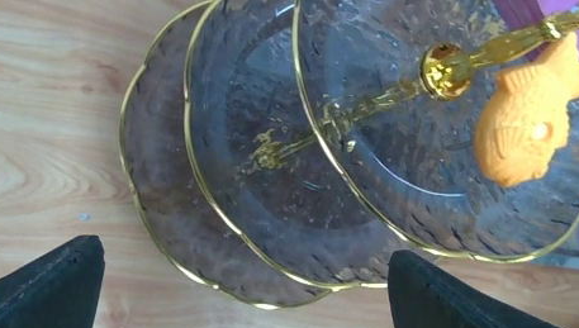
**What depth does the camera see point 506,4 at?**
It's about 22.6 cm away.

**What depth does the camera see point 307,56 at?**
It's about 18.7 cm away.

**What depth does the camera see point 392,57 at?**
It's about 22.5 cm away.

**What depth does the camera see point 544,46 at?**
It's about 22.4 cm away.

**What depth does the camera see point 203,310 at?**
It's about 40.5 cm away.

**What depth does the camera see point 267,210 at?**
It's about 29.3 cm away.

